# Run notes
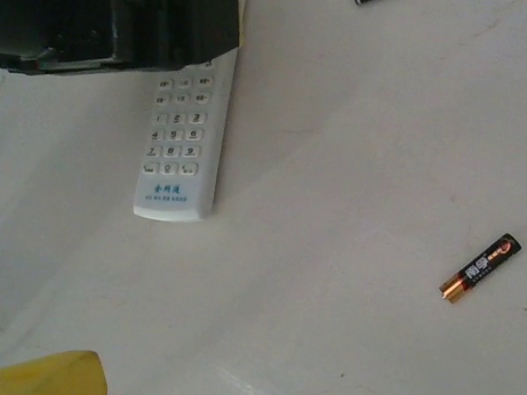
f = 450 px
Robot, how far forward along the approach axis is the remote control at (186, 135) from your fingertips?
~19.0cm.
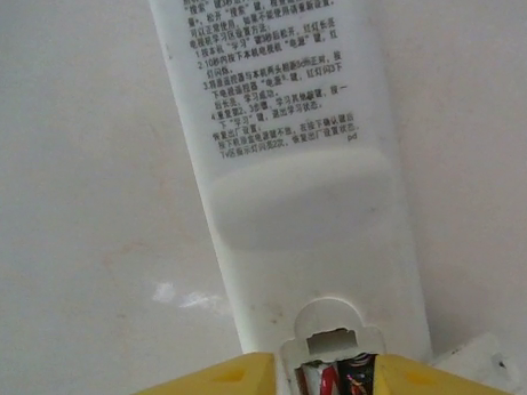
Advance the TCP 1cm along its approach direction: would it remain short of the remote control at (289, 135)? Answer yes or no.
Yes.
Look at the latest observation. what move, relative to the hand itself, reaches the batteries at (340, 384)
Right 0.3cm, down 1.5cm, forward 1.1cm.
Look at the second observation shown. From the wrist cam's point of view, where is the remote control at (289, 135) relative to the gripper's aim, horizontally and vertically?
Left 0.8cm, up 4.3cm.
